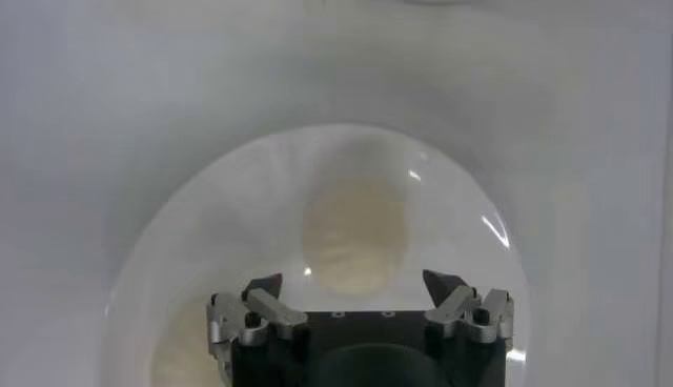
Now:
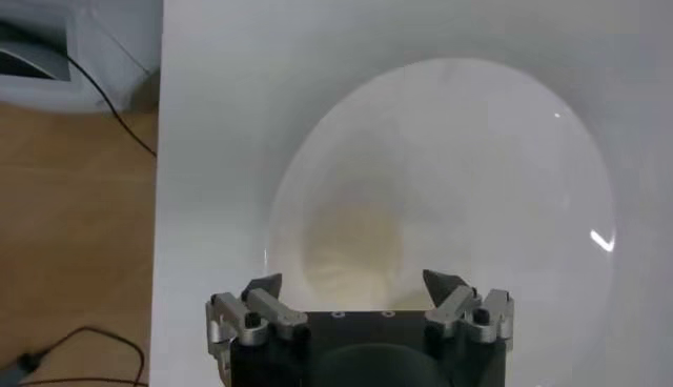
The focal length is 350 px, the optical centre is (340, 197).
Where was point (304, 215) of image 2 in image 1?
[158, 317]
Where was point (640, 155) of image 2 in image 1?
[547, 209]
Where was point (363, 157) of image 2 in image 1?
[226, 243]
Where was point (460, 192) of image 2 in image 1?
[347, 271]
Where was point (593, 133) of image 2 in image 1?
[494, 190]
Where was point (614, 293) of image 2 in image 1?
[539, 361]
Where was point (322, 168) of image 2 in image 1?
[176, 261]
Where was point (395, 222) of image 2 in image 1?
hidden
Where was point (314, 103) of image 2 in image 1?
[162, 187]
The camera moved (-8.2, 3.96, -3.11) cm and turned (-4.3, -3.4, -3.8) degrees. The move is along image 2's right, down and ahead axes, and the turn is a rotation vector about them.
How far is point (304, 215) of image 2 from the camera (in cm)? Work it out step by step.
Match in image 1: (158, 317)
Lens distortion: small
With the camera's turn undone = (158, 317) rotated by (4.3, 3.4, 3.8) degrees = (181, 274)
Shift in x = 181 - 304 = -123 px
Pixels from centre = 181 - 340 = -159 px
Depth = (focal length · move right - pixels from centre · move ahead) / shift = (350 · (-8.2) - (-159) · (-3.11)) / (-123) = (-2870 - 494.49) / (-123) = -3364.49 / (-123) = 27.4 cm
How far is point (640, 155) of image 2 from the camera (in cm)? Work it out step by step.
Match in image 1: (547, 209)
Lens distortion: small
With the camera's turn undone = (547, 209) rotated by (4.3, 3.4, 3.8) degrees = (575, 198)
Shift in x = 575 - 640 = -65 px
Pixels from centre = 575 - 340 = 235 px
Depth = (focal length · move right - pixels from centre · move ahead) / shift = (350 · (-8.2) - 235 · (-3.11)) / (-65) = (-2870 - (-730.85)) / (-65) = -2139.15 / (-65) = 32.9 cm
